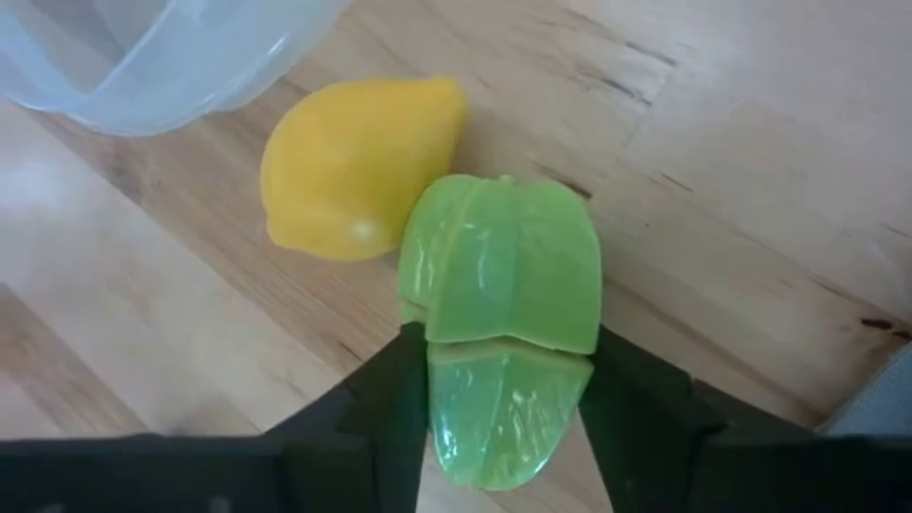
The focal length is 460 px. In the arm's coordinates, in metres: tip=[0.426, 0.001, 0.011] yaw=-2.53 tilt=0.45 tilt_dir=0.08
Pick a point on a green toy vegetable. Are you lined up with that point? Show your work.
Green toy vegetable: pixel (499, 305)
Spot straight below the gripper: (503, 337)
Error right in the picture ~ 0.005 m
Error up in the picture ~ 0.012 m
Picture right, in the arm's axes = (cos(yaw), sin(yaw)) = (cos(-2.53), sin(-2.53)) = (-0.819, -0.574)
Picture up, in the arm's axes = (-sin(yaw), cos(yaw)) = (0.574, -0.819)
Move = error right * picture right + error up * picture up = 0.005 * (-0.819, -0.574) + 0.012 * (0.574, -0.819) = (0.003, -0.013) m
Goal = tip + move = (0.426, 0.001) + (0.003, -0.013) = (0.429, -0.012) m
Length of the move = sqrt(0.003**2 + (-0.013)**2) = 0.013 m
Lined up (within 0.02 m)? 0.013 < 0.02, so yes
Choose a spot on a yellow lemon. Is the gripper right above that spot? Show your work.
Yellow lemon: pixel (358, 164)
Spot straight below the gripper: (503, 337)
Error right in the picture ~ -0.029 m
Error up in the picture ~ 0.040 m
Picture right, in the arm's axes = (cos(yaw), sin(yaw)) = (cos(-2.53), sin(-2.53)) = (-0.819, -0.574)
Picture up, in the arm's axes = (-sin(yaw), cos(yaw)) = (0.574, -0.819)
Move = error right * picture right + error up * picture up = -0.029 * (-0.819, -0.574) + 0.040 * (0.574, -0.819) = (0.047, -0.016) m
Goal = tip + move = (0.426, 0.001) + (0.047, -0.016) = (0.473, -0.015) m
Length of the move = sqrt(0.047**2 + (-0.016)**2) = 0.050 m
Lined up (within 0.02 m)? 0.050 >= 0.02, so no
